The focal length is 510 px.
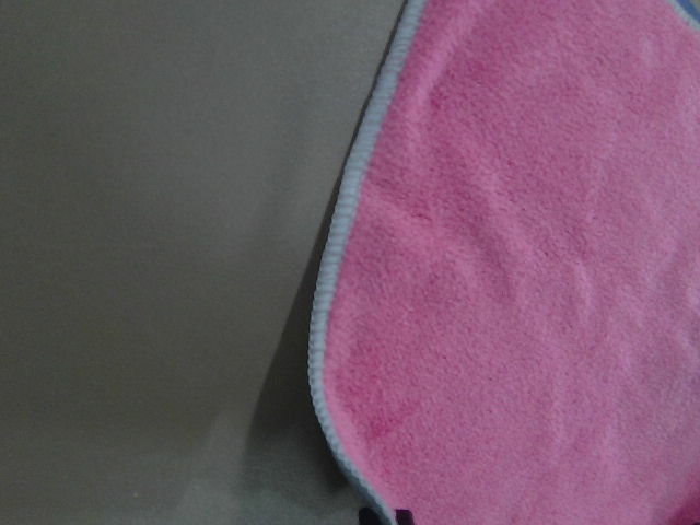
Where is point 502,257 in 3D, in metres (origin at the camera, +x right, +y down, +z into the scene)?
(0.056, -0.003, 0.186)

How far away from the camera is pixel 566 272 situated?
0.661 ft

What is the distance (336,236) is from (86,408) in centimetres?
8.4

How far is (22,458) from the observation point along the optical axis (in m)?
0.130

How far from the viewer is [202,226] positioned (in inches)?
5.65

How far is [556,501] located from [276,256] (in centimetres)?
16.1

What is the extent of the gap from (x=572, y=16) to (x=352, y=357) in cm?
15.3

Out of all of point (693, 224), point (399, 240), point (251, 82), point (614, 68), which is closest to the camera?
point (251, 82)

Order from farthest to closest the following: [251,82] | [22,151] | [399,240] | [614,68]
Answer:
[614,68] > [399,240] > [251,82] > [22,151]

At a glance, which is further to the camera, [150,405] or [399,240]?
[399,240]

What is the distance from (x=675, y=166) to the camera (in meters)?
0.227

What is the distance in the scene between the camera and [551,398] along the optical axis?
0.205 m

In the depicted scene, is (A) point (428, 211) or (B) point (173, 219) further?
(A) point (428, 211)

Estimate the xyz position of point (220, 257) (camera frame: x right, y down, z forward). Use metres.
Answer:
(-0.037, -0.002, 0.147)

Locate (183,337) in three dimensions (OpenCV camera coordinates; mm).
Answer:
(-47, 21, 144)

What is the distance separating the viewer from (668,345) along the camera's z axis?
0.775ft

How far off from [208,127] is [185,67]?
0.054ft

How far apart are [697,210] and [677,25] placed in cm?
8.4

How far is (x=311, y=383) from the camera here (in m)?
0.158

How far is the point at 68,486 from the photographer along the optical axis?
0.135 m

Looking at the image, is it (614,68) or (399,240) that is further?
(614,68)

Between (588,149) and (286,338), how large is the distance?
0.461ft

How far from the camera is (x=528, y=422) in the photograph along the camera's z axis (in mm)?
201
